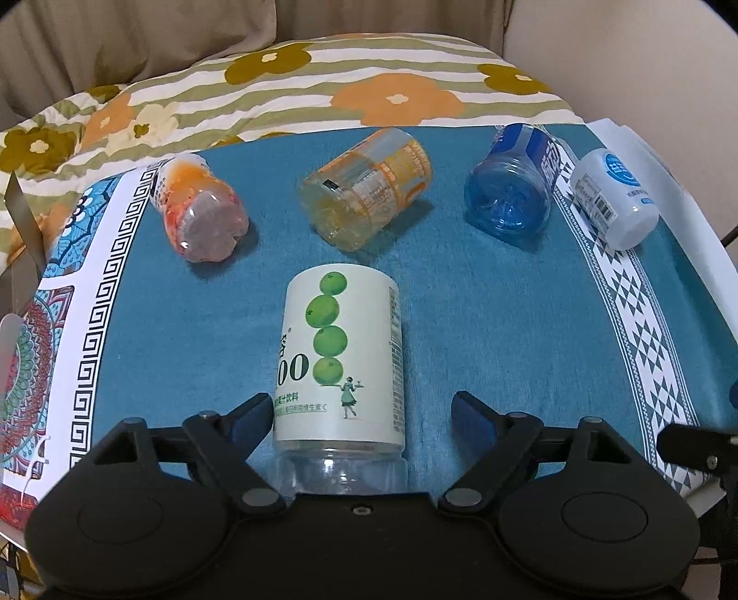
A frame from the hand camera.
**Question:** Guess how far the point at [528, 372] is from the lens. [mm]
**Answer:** 201

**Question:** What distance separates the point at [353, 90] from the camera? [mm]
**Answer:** 690

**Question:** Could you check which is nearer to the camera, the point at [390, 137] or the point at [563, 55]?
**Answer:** point at [390, 137]

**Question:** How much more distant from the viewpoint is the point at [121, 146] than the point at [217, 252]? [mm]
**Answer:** 440

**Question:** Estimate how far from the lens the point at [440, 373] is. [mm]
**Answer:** 203

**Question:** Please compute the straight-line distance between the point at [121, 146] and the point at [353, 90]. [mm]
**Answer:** 631

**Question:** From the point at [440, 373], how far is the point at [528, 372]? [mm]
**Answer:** 59

